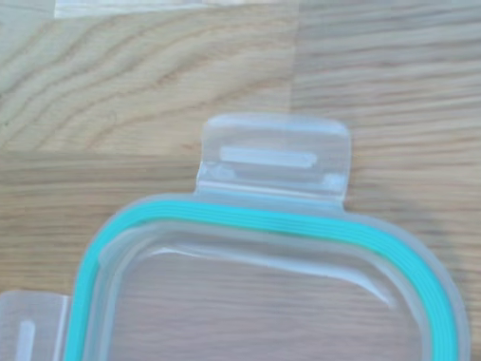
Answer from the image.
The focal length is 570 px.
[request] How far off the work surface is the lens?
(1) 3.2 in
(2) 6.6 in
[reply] 2
